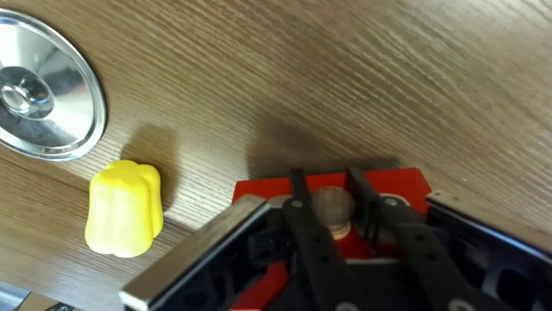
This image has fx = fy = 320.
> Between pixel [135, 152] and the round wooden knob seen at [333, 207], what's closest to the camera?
Looks like the round wooden knob seen at [333, 207].
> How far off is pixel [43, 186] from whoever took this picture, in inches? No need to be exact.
It's about 10in away.
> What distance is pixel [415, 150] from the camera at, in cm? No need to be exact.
About 21cm.
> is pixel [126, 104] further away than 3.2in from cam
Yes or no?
yes
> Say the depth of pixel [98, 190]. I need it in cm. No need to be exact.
It's roughly 19cm from the lens.
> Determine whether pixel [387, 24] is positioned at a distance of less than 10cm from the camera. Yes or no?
no
